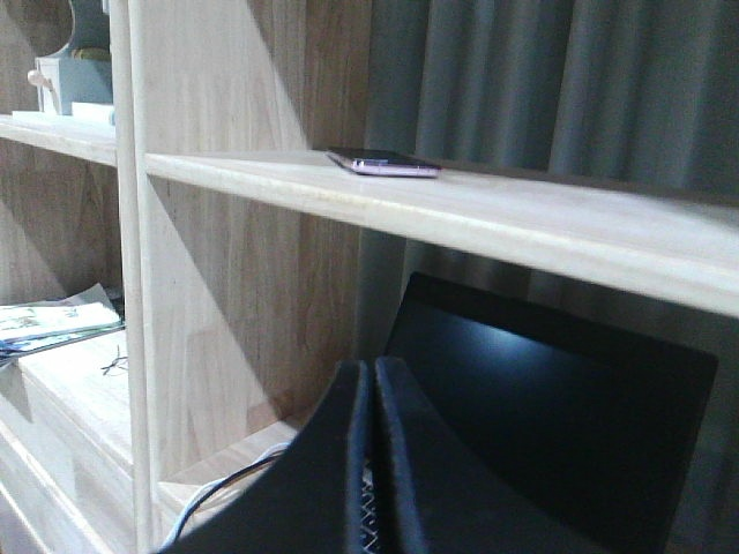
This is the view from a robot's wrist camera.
* **the spot at pixel (346, 285)/the spot at pixel (224, 459) closer to camera:** spot at pixel (224, 459)
* **camera-nearest of the spot at pixel (207, 513) and the spot at pixel (331, 37):** spot at pixel (207, 513)
* **the spot at pixel (84, 193) to the spot at pixel (224, 459) straight line (centimeters):** 70.3
* **the spot at pixel (284, 251) depth estimate (centimeters):** 65.0
* **the spot at pixel (713, 49) camera depth (centimeters):** 52.8
* **the spot at pixel (713, 49) distance from the spot at pixel (331, 37) (centimeters):** 38.0
* **the spot at pixel (84, 193) depth estimate (centimeters):** 106.2
